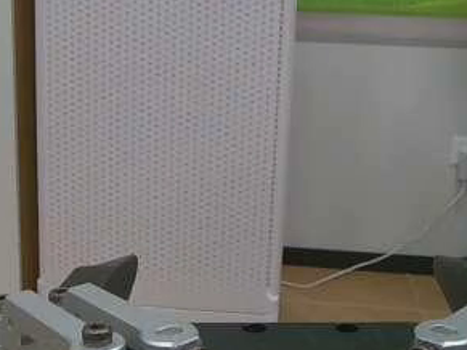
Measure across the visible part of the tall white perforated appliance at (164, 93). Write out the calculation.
True span ≈ 54.9 cm
Opposite edges: (37, 90), (289, 96)
Span in the image = √((289 − 37)² + (96 − 90)²) = 252 px
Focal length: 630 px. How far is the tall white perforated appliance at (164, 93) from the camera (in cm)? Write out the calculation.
Depth = focal length × true span / span in the image = 630 × 54.9 / 252 = 137.2 cm
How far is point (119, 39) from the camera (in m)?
1.344
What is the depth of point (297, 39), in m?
1.834
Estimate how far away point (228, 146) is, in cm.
136.9
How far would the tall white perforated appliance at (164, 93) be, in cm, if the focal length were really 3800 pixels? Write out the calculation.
Depth = focal length × true span / span in the image = 3800 × 54.9 / 252 = 827.9 cm
